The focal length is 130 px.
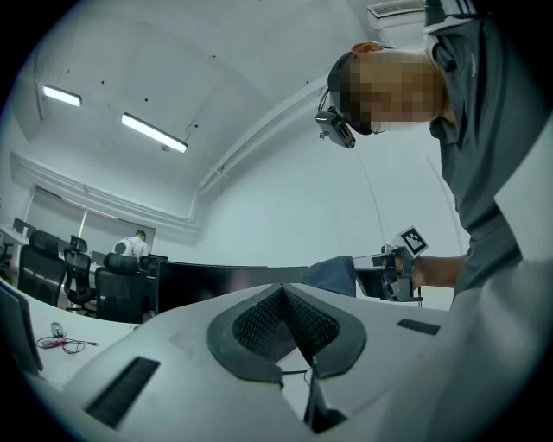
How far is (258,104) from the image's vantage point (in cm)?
159.2

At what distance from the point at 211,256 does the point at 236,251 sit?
0.883 meters

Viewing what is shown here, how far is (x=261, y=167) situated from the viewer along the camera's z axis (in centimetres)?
195.2

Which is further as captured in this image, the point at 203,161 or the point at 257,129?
the point at 203,161

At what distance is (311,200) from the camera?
1.213 meters

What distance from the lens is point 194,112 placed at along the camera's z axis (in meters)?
1.569

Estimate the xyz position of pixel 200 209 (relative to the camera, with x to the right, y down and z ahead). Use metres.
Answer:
(-1.926, -0.275, 2.927)

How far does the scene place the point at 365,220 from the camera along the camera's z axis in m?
0.861

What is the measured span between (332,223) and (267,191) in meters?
0.977

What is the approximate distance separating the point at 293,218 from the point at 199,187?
2.638 metres

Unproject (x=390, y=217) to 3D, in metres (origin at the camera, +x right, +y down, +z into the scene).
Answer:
(0.784, -0.024, 0.745)

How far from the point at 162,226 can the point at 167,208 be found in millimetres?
554

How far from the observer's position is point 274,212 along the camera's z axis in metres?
1.504

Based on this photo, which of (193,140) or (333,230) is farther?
(193,140)

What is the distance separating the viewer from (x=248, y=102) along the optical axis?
5.101 ft

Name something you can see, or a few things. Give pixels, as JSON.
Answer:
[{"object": "cloth", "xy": [333, 274]}]

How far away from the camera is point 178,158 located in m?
2.345

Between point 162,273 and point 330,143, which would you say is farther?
point 330,143
